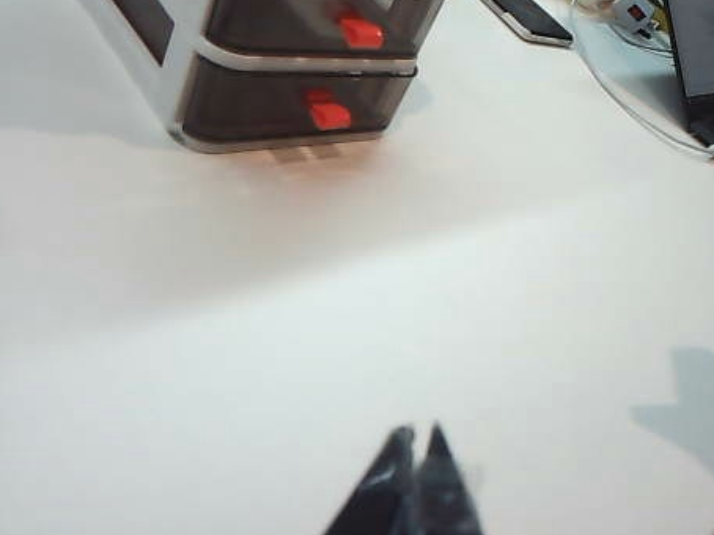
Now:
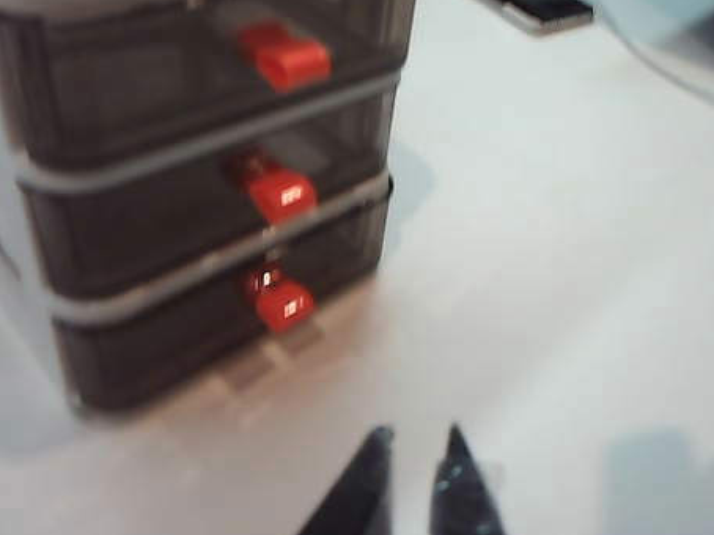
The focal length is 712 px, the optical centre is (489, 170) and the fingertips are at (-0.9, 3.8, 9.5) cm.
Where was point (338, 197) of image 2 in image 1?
[383, 60]
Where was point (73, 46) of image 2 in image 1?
out of view
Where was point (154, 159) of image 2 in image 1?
out of view
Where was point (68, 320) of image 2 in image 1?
[204, 56]
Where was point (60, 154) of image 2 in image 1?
out of view
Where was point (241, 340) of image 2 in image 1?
[288, 135]
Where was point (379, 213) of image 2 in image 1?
[400, 88]
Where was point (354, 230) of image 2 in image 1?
[377, 97]
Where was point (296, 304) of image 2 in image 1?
[341, 116]
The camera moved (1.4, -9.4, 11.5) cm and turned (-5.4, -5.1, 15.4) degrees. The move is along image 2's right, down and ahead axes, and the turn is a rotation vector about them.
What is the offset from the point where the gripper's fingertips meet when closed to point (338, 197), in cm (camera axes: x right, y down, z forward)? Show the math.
Match in image 1: (383, 60)
Lens distortion: small
Corrected for the turn = (383, 60) rotated by (5.4, 5.1, -15.4) degrees = (411, 17)
Shift in y = 17 − 197 = -180 px
Pixels from centre = 17 − 170 = -153 px
Depth = (focal length × move down − pixels from centre × move ahead) / shift = (712 × (-9.4) − (-153) × 11.5) / (-180) = (-6692.8 − (-1759.5)) / (-180) = -4933.3 / (-180) = 27.4 cm
Right of the camera = (x − centre x) × depth / focal length = (338 − 489) × 27.4 / 712 = -5.8 cm
Down from the camera = (y − centre y) × depth / focal length = (197 − 170) × 27.4 / 712 = 1.0 cm
From the fingertips = (right, down, depth) − fingertips = (-5.8, 1.0, 27.4) − (-0.9, 3.8, 9.5) = (-4.9, -2.8, 17.9) cm
Between the fingers? no
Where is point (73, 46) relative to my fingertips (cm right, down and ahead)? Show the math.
Match in image 1: out of view, so can't triangulate
Estimated depth ≈ 16.9 cm
Right of the camera = (x − centre x) × depth / focal length = (73 − 489) × 16.9 / 712 = -9.9 cm
Down from the camera = (y − centre y) × depth / focal length = (46 − 170) × 16.9 / 712 = -2.9 cm
From the fingertips = (right, down, depth) − fingertips = (-9.9, -2.9, 16.9) − (-0.9, 3.8, 9.5) = (-9.0, -6.7, 7.4) cm
Between the fingers? no
